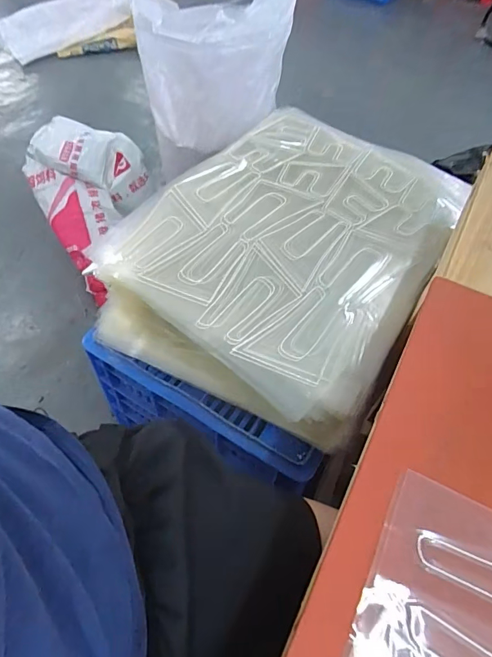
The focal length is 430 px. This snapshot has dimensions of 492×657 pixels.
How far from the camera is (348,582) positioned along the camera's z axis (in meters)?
0.314

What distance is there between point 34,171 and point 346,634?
4.538 feet

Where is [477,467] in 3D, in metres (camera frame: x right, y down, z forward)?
(0.196, 0.118, 0.363)

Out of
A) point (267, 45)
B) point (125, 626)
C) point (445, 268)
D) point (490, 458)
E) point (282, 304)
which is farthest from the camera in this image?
point (267, 45)

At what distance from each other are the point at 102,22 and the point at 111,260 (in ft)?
7.603

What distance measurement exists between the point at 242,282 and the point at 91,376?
0.693 metres

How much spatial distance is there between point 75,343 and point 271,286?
0.790 metres

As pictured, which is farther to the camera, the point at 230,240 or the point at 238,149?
the point at 238,149

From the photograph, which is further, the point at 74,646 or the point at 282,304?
the point at 282,304

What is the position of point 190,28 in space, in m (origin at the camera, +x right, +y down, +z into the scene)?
(-0.121, -0.655, 0.937)

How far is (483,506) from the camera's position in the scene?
34.4cm

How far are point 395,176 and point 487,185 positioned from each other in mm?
205

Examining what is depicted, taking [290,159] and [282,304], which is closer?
[282,304]

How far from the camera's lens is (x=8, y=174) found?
1878 mm

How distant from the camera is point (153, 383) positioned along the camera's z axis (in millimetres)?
725

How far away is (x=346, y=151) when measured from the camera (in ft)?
2.689

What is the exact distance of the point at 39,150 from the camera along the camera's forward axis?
48.01 inches

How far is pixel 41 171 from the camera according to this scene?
126.6 cm

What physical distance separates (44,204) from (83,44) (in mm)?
1641

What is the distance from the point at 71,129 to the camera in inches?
51.86

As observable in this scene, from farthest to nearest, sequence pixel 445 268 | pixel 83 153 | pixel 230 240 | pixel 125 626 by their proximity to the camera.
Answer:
1. pixel 83 153
2. pixel 230 240
3. pixel 445 268
4. pixel 125 626

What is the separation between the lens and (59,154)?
1246 mm

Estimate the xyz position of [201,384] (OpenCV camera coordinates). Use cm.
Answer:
(-7.1, 9.0, 68.6)
